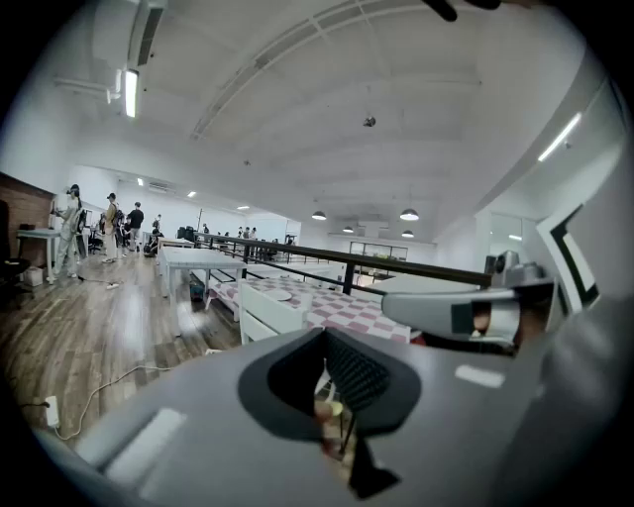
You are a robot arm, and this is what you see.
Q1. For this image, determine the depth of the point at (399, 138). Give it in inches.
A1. roughly 96.3 inches

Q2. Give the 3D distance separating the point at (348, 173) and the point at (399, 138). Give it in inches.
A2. roughly 72.7 inches

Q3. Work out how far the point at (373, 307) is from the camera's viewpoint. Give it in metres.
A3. roughly 0.780 metres

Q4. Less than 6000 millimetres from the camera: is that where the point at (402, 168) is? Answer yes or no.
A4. yes

